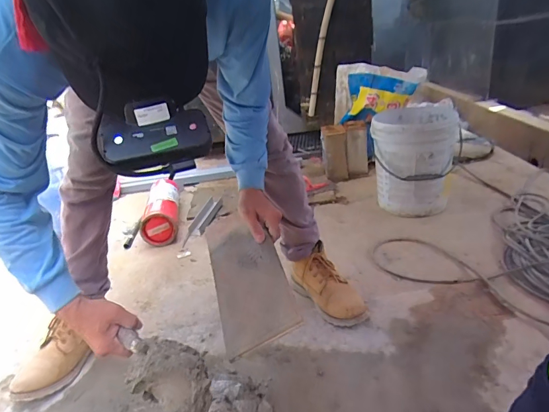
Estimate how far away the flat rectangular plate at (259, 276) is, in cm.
70.7
